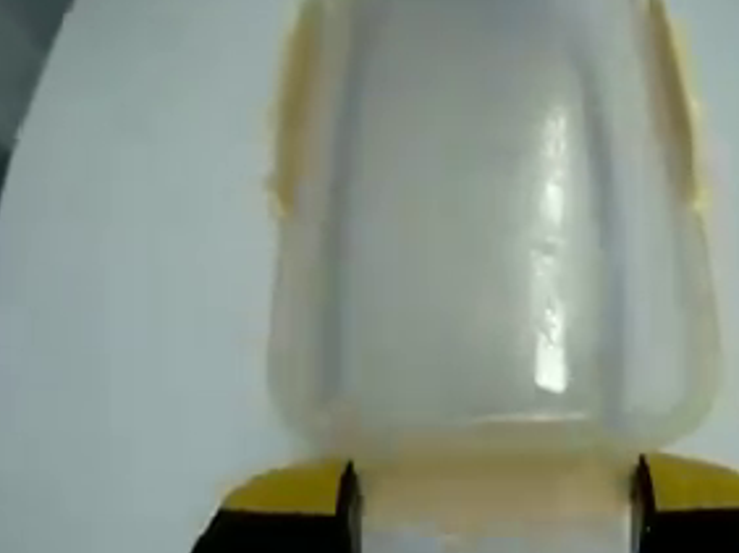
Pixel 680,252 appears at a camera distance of 184 mm.
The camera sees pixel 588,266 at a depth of 177 mm.
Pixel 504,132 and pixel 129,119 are 171 mm apart.
